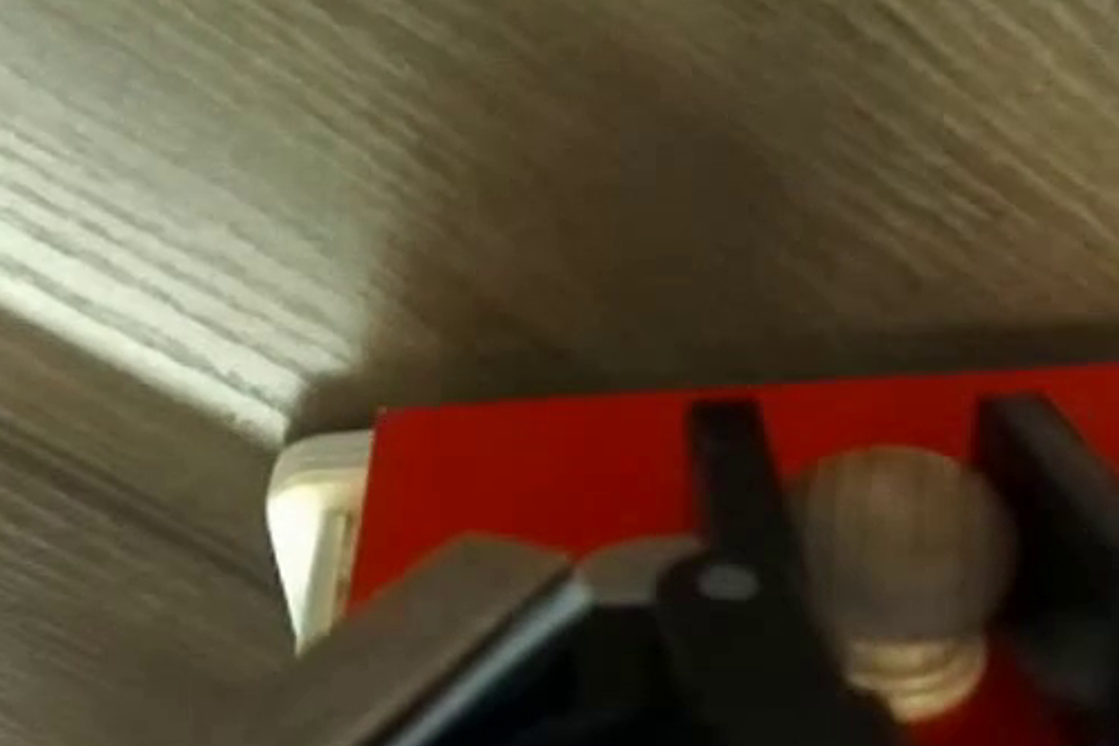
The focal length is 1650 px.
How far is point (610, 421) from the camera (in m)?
0.208
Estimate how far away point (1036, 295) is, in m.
0.212
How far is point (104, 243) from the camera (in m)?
0.206
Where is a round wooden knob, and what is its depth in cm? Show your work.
Position in the image: (904, 517)
Endpoints: (893, 448), (934, 715)
Size in pixels = sqrt((934 - 893)^2 + (715 - 448)^2) = 270 px
Physical size ≈ 2.6 cm
Depth = focal length * physical size / size in pixels = 1650 * 2.6 / 270 = 15.9 cm
